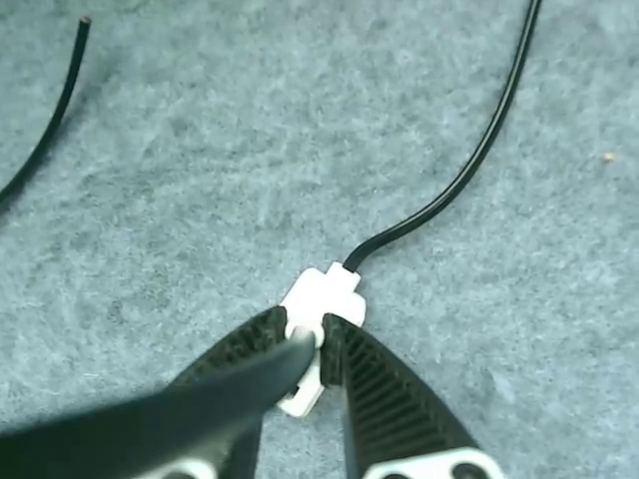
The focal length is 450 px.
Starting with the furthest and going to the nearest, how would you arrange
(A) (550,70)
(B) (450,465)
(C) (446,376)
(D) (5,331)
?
(D) (5,331), (C) (446,376), (A) (550,70), (B) (450,465)

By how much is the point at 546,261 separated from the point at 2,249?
21.8 cm

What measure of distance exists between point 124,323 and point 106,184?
0.058 m

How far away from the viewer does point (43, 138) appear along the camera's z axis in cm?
17.6

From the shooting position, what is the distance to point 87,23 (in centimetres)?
15.3

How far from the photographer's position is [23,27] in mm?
173

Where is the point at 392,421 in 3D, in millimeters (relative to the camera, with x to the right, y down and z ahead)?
(12, 34, 85)

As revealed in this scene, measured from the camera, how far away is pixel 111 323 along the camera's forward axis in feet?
0.626

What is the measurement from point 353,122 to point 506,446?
13.5 centimetres

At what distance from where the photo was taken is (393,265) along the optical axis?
16.7cm

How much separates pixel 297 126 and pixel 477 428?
0.133 m

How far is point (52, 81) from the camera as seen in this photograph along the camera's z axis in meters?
0.175

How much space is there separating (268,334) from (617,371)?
5.13 inches

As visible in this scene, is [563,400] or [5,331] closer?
[563,400]

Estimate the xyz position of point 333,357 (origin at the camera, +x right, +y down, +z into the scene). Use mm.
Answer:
(1, 30, 115)

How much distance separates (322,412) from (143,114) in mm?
137

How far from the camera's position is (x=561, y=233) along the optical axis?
15.5cm

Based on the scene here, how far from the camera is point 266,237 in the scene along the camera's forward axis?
17.3cm

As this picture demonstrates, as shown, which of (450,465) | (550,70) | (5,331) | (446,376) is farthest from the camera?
(5,331)

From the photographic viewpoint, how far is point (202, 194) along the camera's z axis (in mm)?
174

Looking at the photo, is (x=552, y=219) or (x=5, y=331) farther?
(x=5, y=331)

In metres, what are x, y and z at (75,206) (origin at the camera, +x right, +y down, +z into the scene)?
(-0.103, -0.014, 0.183)

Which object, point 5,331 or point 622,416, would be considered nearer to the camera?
point 622,416
